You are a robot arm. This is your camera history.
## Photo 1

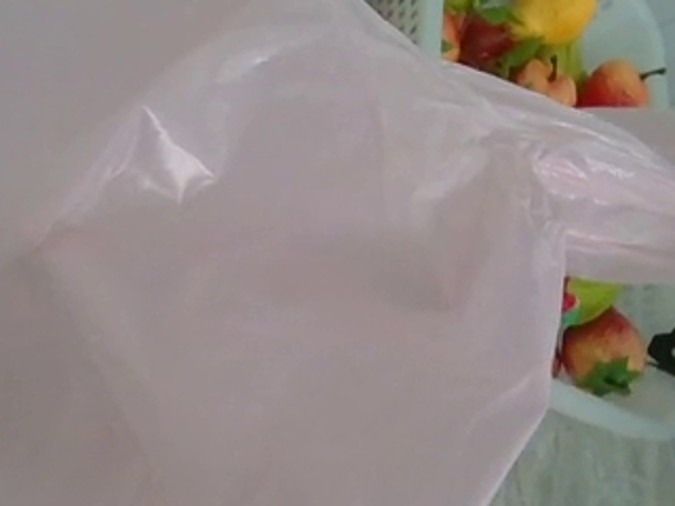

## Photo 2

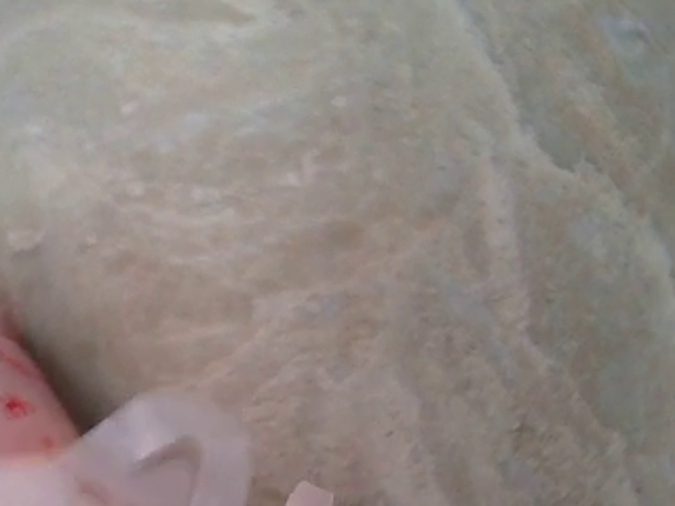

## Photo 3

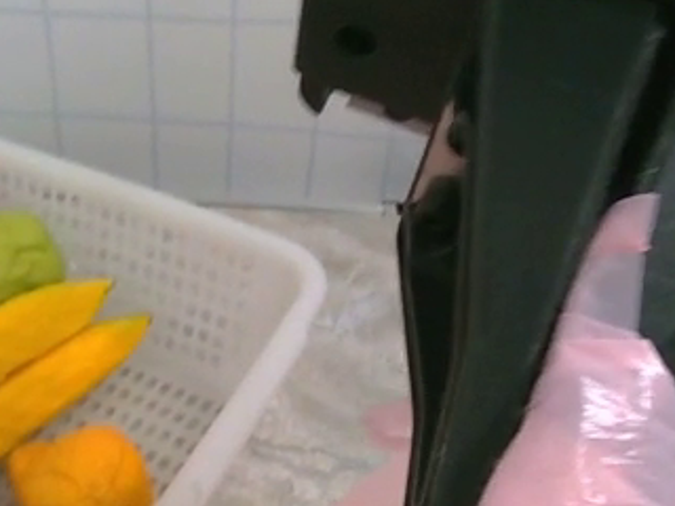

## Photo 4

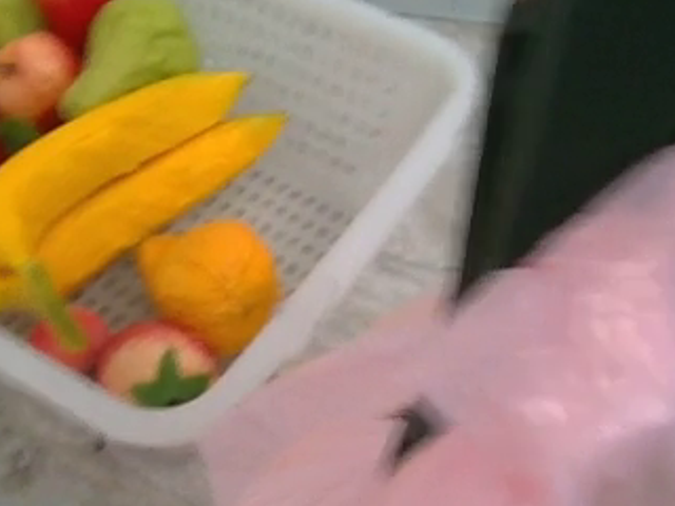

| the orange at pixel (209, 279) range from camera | 37.2 centimeters. |
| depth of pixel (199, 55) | 49.5 centimeters. |
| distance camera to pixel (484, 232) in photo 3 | 9.7 centimeters. |
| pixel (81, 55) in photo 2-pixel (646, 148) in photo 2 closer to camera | Pixel (646, 148) in photo 2. |
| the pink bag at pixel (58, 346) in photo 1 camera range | 31.9 centimeters. |
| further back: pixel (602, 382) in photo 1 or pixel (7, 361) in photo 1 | Pixel (602, 382) in photo 1. |
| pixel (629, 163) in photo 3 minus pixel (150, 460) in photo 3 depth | -35.5 centimeters. |
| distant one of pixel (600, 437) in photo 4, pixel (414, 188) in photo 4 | Pixel (414, 188) in photo 4. |
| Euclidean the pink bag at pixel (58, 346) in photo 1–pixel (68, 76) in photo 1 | 11.3 centimeters. |
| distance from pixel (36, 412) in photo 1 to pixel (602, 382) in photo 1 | 37.1 centimeters. |
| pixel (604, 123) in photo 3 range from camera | 9.8 centimeters. |
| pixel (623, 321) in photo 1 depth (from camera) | 56.0 centimeters. |
